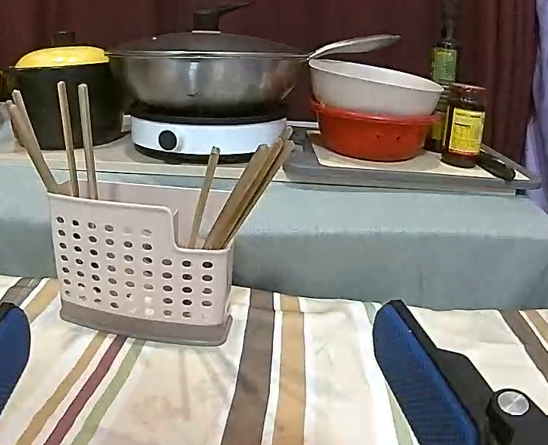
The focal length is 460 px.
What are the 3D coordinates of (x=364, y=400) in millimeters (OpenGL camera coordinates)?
(86, -161, -394)

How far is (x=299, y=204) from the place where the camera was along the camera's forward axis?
2.057ft

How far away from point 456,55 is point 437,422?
0.776m

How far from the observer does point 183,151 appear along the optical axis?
2.125ft

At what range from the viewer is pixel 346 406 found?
1.265ft

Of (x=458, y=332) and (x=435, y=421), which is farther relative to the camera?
(x=458, y=332)

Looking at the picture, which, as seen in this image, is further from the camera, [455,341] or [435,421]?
[455,341]

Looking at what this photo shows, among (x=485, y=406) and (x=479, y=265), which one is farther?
(x=479, y=265)

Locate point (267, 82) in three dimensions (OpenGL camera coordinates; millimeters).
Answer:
(-6, 198, -641)

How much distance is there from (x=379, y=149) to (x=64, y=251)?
47.3cm

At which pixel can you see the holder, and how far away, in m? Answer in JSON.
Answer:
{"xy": [143, 266], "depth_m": 0.432}

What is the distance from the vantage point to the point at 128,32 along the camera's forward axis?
1039mm

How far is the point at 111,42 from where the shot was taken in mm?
1047

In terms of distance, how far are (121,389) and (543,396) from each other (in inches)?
15.98

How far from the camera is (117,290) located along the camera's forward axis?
44.4cm

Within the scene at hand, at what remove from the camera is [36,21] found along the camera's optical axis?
1.005 m

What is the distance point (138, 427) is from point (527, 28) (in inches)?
39.12

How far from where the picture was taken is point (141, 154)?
2.343ft
